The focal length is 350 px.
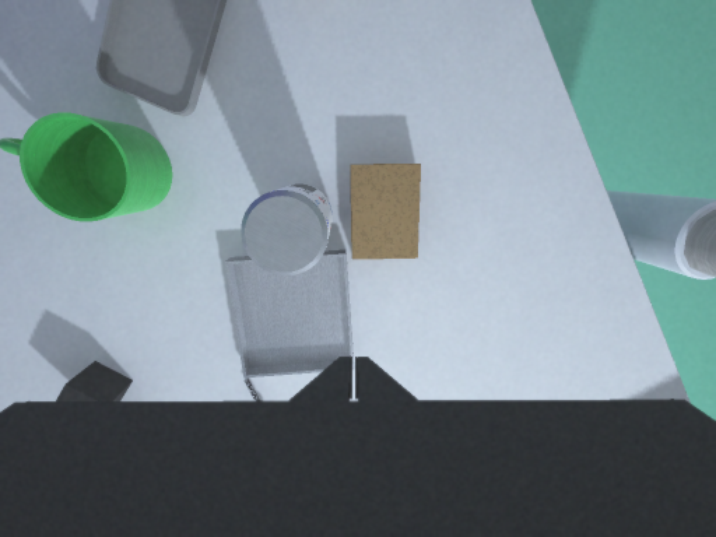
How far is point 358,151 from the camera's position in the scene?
1.209ft

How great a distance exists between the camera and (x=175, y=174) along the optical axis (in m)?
0.367

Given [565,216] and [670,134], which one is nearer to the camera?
[565,216]

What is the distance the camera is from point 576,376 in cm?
45.4

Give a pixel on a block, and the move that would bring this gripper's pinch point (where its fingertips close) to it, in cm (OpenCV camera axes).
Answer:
(95,385), offset (-29.0, 9.5, 26.3)

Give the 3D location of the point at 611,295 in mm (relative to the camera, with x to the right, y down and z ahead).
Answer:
(305, 33, 425)

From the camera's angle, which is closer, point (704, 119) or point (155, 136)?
point (155, 136)

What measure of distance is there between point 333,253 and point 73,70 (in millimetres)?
303

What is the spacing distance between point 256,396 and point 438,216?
30.5 centimetres

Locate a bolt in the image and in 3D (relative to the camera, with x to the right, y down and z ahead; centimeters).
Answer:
(252, 390), at (-12.9, 14.9, 43.1)

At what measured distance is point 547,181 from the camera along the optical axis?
1.263 feet

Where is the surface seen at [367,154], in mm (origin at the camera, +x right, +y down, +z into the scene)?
(9, -119, 370)

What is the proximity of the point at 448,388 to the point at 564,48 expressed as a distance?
0.975m

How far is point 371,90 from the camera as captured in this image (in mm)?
353

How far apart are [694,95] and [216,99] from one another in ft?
4.192

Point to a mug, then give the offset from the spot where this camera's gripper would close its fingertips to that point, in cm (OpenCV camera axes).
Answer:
[91,167], offset (-26.8, -13.8, 22.8)

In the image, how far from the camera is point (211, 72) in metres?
0.343

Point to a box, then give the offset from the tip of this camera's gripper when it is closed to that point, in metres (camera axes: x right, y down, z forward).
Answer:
(385, 210), offset (0.029, -0.093, 0.226)

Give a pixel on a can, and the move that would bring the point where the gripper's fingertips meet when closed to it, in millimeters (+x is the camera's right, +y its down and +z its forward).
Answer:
[287,230], offset (-51, -64, 135)

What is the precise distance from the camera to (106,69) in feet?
1.103

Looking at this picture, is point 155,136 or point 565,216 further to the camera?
point 565,216

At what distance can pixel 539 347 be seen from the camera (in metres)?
0.440

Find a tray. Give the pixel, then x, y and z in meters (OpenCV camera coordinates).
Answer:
(291,316), at (-0.077, 0.056, 0.412)
